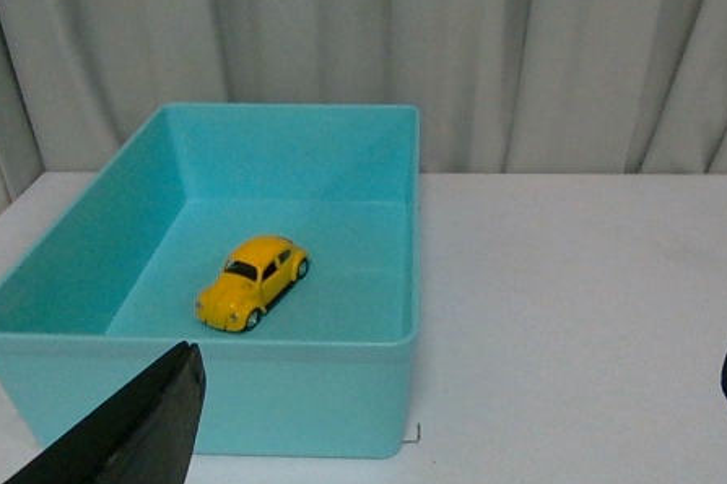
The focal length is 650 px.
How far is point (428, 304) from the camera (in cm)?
52.0
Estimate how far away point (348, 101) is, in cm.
61.1
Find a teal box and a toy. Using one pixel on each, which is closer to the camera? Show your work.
Teal box: pixel (213, 176), depth ≈ 61.4 cm
Toy: pixel (264, 267), depth ≈ 46.5 cm
Depths: 46.5 < 61.4
Closer to the camera: toy
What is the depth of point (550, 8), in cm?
55.5
